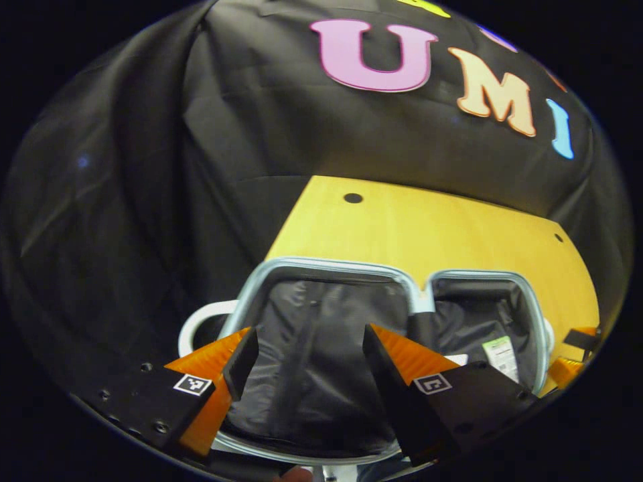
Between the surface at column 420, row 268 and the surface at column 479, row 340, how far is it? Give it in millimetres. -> 193
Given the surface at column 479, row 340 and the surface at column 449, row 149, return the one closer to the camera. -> surface at column 479, row 340
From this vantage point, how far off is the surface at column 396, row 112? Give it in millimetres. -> 450
